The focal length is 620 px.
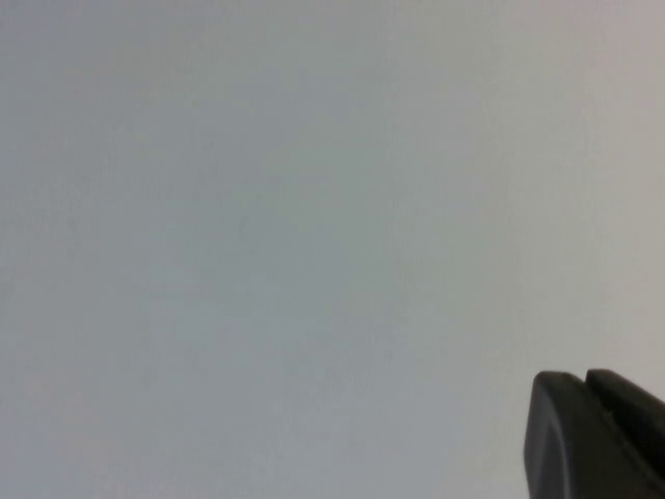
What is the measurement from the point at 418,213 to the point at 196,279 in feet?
0.61

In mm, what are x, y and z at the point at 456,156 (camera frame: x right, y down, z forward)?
(97, -76, 493)

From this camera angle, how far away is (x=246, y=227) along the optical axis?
497 millimetres

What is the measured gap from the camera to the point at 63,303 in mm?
499

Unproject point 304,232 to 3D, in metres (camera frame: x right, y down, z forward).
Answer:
(-0.023, -0.016, 0.499)

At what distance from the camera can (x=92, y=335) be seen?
1.648 ft

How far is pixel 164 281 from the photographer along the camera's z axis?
1.642 ft

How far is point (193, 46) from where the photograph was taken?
0.47 meters

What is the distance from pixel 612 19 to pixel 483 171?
0.15 meters

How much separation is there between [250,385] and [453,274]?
0.19 meters

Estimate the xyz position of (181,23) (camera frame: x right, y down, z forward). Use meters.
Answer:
(-0.115, -0.172, 0.471)

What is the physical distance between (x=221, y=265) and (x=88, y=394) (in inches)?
5.89

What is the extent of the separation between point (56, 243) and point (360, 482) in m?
0.31

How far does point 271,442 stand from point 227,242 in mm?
169

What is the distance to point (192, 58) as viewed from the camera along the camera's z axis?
1.559ft

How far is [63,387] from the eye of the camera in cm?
50.5

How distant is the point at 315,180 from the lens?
493 millimetres

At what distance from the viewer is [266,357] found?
1.675ft
